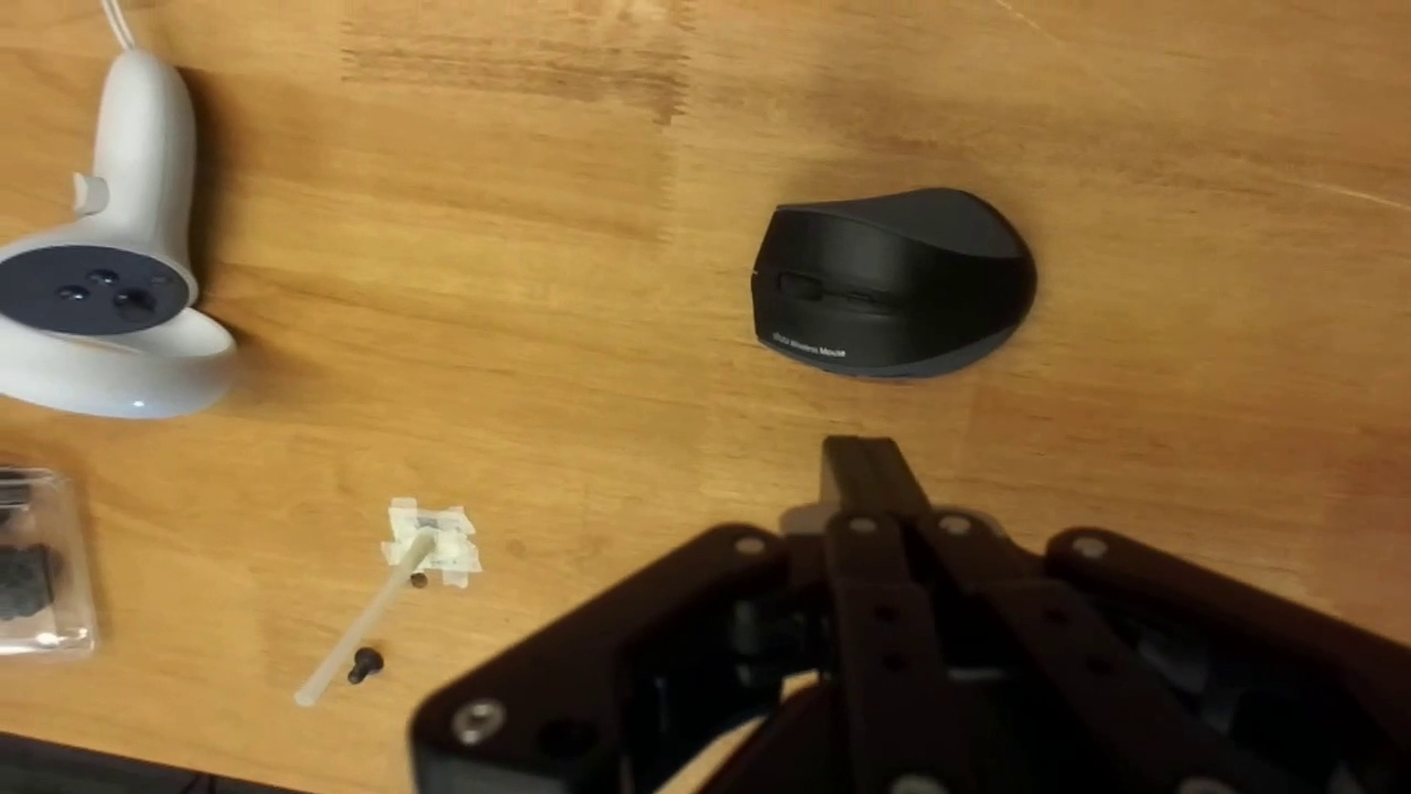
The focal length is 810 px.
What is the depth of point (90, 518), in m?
0.41
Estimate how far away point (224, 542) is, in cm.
40.2
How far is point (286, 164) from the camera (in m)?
0.33
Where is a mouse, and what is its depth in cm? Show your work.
Pixel: (894, 279)
Edge pixels: (753, 303), (1035, 270)
Apparent size = sqrt((1035 - 753)^2 + (303 - 270)^2) = 284 px
Actual size: about 10.2 cm
Distance from the camera = focal length * actual size / apparent size = 810 * 10.2 / 284 = 29.1 cm
